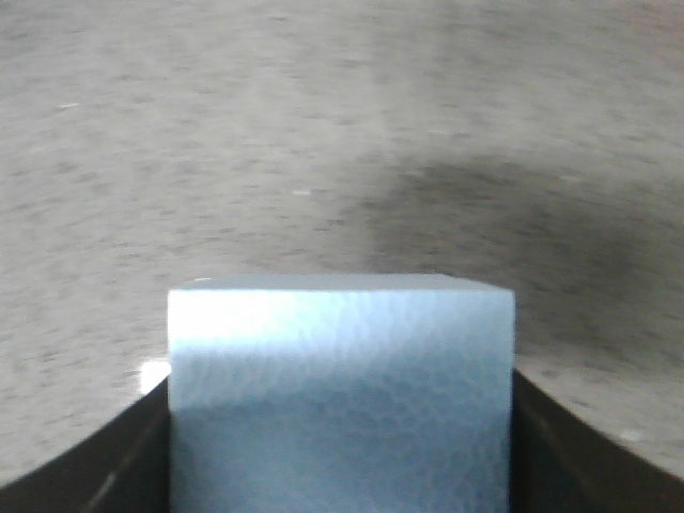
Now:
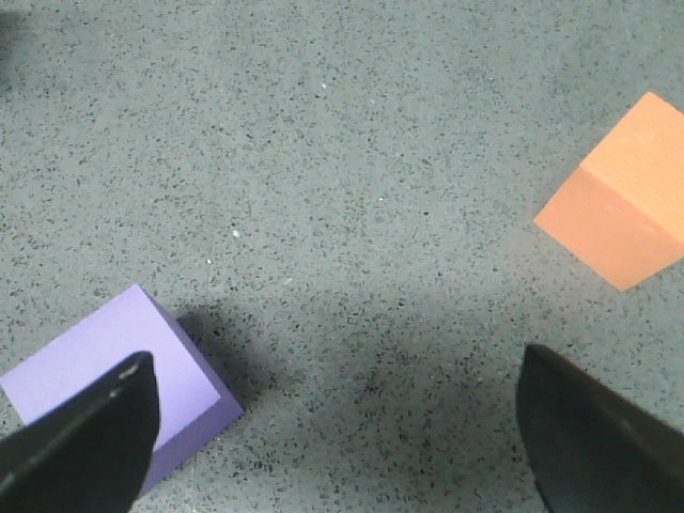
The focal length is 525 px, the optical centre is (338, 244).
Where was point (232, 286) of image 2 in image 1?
out of view
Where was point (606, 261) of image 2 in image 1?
out of view
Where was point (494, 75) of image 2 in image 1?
out of view
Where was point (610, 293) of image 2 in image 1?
out of view
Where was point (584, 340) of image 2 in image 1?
out of view
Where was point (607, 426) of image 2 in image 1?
on the gripper
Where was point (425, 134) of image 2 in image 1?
out of view
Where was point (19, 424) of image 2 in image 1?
out of view
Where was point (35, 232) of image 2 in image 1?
out of view
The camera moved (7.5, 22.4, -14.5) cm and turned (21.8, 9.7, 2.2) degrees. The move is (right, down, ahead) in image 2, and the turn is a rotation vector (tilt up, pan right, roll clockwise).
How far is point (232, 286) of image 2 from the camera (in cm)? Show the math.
In image 1: out of view, so can't triangulate
Estimated depth ≈ 27.8 cm
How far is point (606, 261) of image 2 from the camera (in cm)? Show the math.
In image 1: out of view, so can't triangulate
Estimated depth ≈ 27.5 cm
